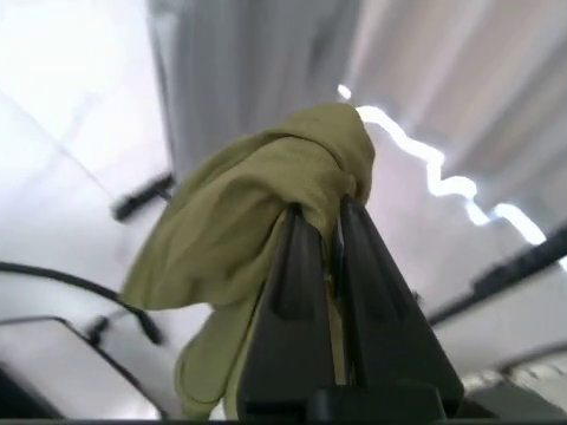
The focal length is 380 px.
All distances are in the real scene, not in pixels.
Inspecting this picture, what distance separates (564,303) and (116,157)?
1355 mm

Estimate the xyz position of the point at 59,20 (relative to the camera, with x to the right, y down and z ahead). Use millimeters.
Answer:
(-767, -659, 1317)

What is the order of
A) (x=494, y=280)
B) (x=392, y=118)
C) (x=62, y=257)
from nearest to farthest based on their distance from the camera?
(x=494, y=280) < (x=62, y=257) < (x=392, y=118)

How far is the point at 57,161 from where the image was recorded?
104.0cm

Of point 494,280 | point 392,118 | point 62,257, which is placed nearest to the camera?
point 494,280

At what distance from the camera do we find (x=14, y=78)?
1158 mm

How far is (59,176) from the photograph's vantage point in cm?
101.9

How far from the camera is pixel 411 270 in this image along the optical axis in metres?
1.074

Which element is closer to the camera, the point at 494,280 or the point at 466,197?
the point at 494,280

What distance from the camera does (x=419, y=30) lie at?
41.81 inches

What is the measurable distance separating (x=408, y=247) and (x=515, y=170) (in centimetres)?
37.5

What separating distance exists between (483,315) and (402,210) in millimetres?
371

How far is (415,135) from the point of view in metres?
1.263

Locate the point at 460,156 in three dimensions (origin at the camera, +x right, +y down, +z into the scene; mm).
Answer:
(537, -170, 1150)

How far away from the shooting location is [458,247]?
44.87 inches

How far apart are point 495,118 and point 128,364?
1100 millimetres

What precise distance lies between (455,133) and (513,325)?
57.9 centimetres

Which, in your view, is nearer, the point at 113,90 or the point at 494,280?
the point at 494,280

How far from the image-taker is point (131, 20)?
4.518 ft

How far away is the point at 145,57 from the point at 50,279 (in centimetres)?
79.7

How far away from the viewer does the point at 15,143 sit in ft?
3.434

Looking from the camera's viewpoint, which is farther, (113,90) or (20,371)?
(113,90)

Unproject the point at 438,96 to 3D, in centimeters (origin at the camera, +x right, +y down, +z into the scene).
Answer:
(46.1, -34.5, 112.5)
